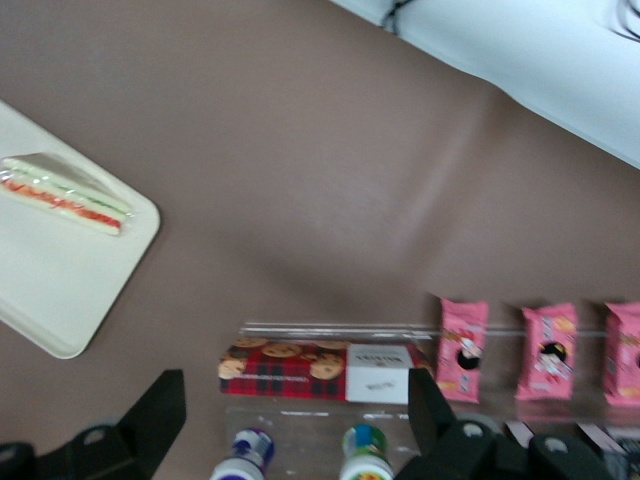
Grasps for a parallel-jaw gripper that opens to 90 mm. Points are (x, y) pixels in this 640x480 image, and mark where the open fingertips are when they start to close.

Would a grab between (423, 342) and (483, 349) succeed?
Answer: Yes

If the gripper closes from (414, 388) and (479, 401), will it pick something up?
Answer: No

